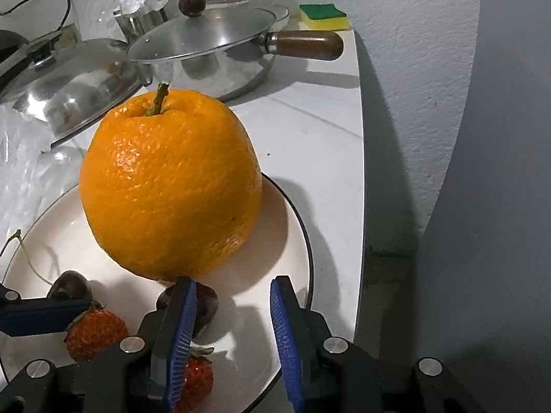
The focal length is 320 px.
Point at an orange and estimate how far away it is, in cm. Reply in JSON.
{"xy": [172, 183], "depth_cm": 11.8}
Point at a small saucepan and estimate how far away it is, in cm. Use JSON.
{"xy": [220, 52], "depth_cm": 26.2}
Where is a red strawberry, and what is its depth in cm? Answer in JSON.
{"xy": [97, 328], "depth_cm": 12.8}
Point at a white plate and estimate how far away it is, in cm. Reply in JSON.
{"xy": [59, 242], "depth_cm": 20.0}
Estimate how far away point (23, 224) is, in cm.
23.6
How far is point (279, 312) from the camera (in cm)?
9.9
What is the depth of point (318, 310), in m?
0.155
